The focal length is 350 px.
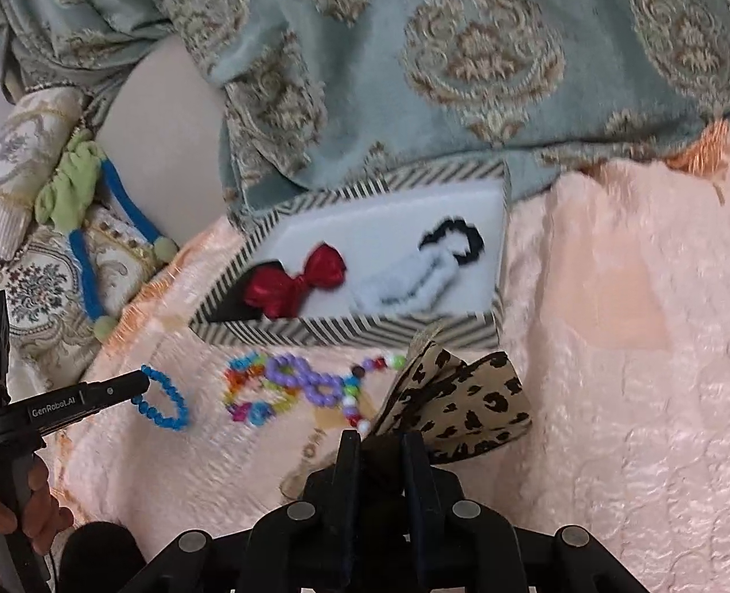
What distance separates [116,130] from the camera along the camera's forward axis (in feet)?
2.273

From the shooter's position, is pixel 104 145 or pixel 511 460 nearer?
pixel 511 460

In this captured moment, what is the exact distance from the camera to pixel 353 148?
0.502 metres

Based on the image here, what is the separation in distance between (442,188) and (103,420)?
506mm

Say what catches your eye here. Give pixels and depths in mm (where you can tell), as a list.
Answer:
- leopard-print bow [462,404]: 136 mm
- bracelet [163,400]

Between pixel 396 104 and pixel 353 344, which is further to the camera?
pixel 396 104

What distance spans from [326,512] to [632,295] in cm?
25.1

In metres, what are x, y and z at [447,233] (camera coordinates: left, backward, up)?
(-0.081, -0.345, 0.064)

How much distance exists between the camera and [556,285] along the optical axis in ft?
0.718

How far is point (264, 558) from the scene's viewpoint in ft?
0.178

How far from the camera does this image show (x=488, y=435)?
0.148 metres

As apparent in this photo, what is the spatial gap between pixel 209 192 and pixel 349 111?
0.411m

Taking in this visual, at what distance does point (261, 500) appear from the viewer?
0.204 meters

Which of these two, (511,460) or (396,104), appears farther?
(396,104)

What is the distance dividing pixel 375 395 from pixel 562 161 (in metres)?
0.328

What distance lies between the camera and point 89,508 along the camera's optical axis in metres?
0.277

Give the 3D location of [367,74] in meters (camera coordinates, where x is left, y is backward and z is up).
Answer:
(-0.001, -0.431, 0.318)

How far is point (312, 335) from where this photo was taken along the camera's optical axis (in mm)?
291
